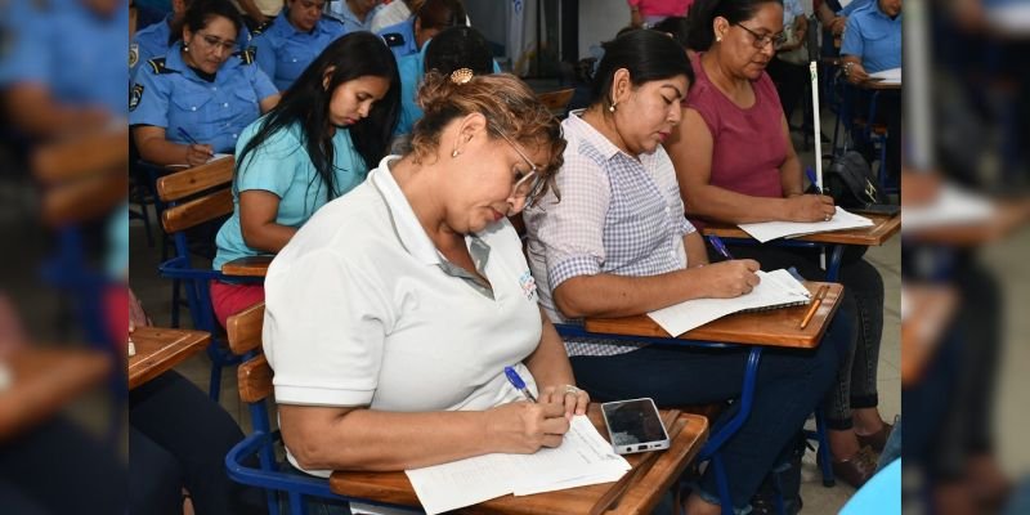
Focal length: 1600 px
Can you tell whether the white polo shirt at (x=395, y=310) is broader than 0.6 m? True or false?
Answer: False
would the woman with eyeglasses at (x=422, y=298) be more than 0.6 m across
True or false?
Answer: False
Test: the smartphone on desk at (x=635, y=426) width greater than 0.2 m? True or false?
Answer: False
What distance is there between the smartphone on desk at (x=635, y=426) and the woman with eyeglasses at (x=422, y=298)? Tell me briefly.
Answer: 0.35 m
